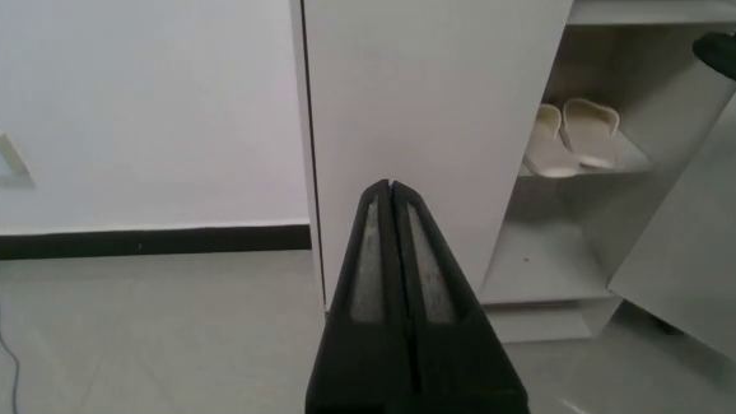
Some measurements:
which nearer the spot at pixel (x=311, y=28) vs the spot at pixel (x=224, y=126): The spot at pixel (x=311, y=28).
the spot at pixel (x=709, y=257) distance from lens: 66.1 cm.
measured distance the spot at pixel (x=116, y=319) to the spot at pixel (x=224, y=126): 50.1 cm.
